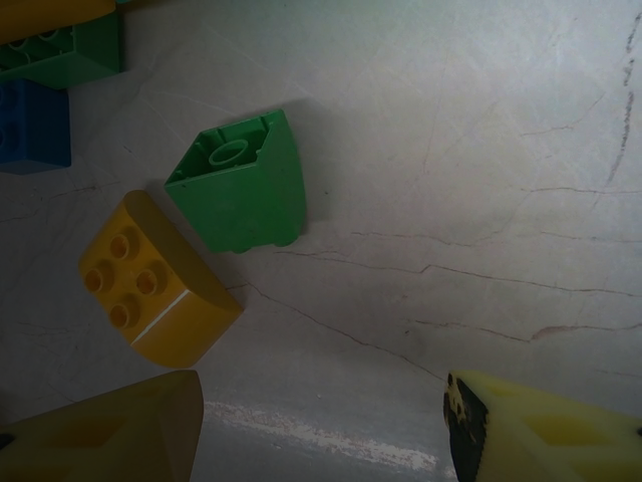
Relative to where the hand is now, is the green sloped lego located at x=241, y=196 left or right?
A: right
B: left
B
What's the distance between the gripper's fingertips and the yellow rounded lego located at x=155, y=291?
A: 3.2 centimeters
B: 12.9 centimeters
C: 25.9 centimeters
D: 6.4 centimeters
D
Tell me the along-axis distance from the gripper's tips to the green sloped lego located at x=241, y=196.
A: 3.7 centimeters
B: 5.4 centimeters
A
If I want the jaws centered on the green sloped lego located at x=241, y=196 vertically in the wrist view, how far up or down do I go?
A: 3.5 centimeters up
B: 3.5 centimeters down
A
